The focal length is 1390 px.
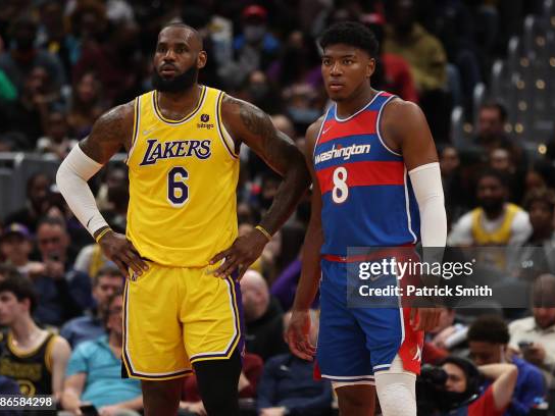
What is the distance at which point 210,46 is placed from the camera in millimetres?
16274

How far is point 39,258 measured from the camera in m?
13.1

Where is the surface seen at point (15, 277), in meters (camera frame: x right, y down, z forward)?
(-2.06, 0.55, 10.97)

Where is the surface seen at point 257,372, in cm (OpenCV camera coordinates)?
(-15, 124, 1053)

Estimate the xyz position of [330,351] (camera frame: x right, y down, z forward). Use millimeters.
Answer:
(269, 734, 7138)

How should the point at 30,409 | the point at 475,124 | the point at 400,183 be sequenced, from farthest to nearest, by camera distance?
the point at 475,124, the point at 30,409, the point at 400,183

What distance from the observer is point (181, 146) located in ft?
23.8

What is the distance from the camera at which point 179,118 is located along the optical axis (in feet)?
24.0

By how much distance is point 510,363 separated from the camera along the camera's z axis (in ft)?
31.8

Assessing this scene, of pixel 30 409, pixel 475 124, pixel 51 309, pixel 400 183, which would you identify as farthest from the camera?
pixel 475 124

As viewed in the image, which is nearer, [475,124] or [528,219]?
[528,219]

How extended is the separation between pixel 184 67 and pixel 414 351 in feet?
6.19

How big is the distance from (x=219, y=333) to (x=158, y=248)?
556mm

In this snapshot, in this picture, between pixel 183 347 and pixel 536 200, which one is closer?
pixel 183 347

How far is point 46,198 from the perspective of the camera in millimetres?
13827

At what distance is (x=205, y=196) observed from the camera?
724cm

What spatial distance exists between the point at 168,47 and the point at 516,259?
4505mm

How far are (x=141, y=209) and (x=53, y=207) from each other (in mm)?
6516

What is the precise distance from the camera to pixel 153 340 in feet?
23.6

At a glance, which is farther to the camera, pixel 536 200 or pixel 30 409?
pixel 536 200

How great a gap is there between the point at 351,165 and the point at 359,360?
100 centimetres

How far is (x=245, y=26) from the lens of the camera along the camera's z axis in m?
17.5

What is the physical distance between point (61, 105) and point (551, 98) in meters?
5.86
